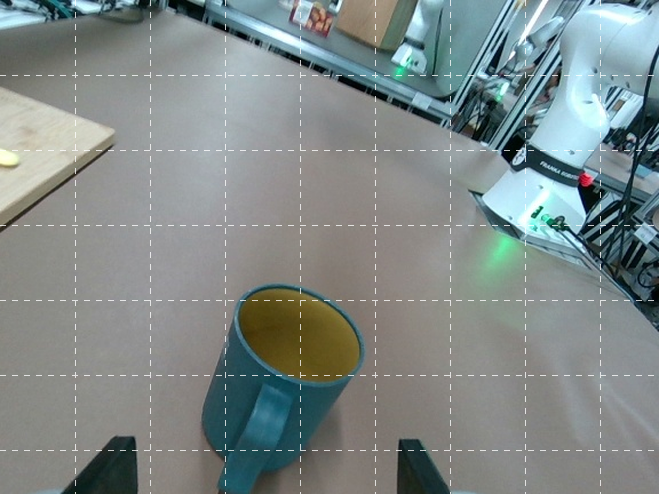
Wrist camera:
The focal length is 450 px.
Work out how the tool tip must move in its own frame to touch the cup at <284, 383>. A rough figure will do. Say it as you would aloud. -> Four millimetres to the right, then five millimetres up, then sixty millimetres forward
